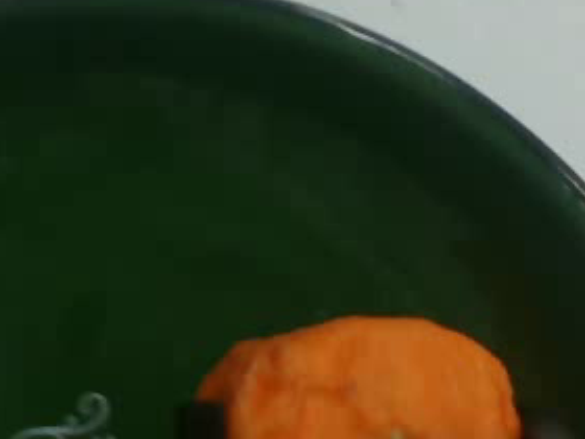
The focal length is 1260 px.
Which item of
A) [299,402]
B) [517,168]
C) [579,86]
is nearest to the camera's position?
[299,402]

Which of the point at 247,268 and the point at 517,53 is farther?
the point at 517,53

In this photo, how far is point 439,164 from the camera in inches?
10.01

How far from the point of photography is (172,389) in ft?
0.817

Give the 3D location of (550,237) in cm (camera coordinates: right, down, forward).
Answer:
(4.9, 0.3, 24.7)

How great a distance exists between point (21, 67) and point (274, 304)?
2.75 inches

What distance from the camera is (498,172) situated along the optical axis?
0.249 meters

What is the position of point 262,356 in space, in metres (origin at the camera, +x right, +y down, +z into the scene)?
(-0.004, 0.019, 0.179)

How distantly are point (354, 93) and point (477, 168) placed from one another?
0.092 feet

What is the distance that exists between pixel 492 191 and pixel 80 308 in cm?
8.5

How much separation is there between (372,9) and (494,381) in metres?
0.129

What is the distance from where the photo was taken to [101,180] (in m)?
0.259

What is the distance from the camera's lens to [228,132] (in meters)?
0.260

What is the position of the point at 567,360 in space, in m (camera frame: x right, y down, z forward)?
(0.052, 0.027, 0.248)

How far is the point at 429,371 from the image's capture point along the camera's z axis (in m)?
0.178

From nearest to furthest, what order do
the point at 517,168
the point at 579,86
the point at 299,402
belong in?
the point at 299,402 < the point at 517,168 < the point at 579,86

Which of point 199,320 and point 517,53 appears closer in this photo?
point 199,320

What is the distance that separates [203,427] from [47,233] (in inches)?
3.99

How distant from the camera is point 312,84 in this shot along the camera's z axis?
255 millimetres

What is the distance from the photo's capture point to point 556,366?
0.818 ft

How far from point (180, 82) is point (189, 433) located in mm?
108

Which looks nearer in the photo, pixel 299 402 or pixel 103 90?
pixel 299 402

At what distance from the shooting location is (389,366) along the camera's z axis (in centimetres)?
17.6
